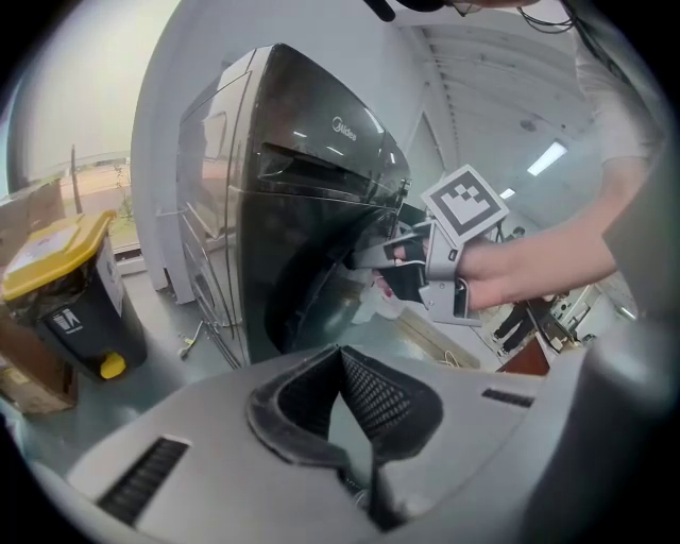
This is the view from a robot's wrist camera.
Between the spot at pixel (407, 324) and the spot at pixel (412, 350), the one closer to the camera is the spot at pixel (412, 350).
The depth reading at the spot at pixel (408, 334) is 1.26 meters.
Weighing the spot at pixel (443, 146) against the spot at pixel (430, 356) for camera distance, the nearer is the spot at pixel (430, 356).
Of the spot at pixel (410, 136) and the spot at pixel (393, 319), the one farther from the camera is the spot at pixel (410, 136).
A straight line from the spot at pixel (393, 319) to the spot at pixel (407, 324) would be 0.18 meters long.
